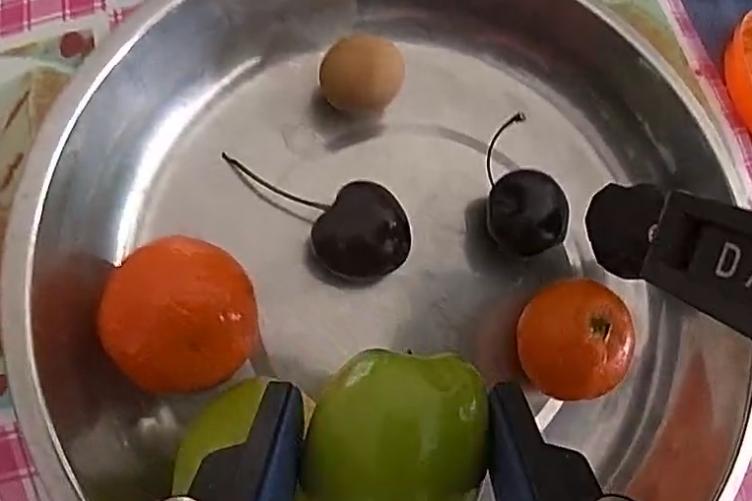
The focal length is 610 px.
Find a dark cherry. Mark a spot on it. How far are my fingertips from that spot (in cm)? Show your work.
Where the fingertips would meet: pixel (386, 402), depth: about 13.1 cm
Dark cherry: pixel (524, 211), depth: about 17.7 cm
Ahead = object depth - fingertip depth = 17.7 - 13.1 = 4.6 cm
Right of the fingertips: about 4.1 cm
Down from the fingertips: about -4.5 cm
Total distance = sqrt(ahead^2 + right^2 + down^2) = sqrt(4.6^2 + 4.1^2 + (-4.5)^2) = 7.6 cm
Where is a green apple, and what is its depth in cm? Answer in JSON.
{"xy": [398, 432], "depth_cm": 10.4}
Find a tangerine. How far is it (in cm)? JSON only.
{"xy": [179, 308], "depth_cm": 13.3}
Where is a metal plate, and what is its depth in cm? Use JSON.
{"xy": [212, 68], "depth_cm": 17.5}
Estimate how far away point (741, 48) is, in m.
0.240
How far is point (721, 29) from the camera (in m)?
0.265
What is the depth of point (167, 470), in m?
0.146
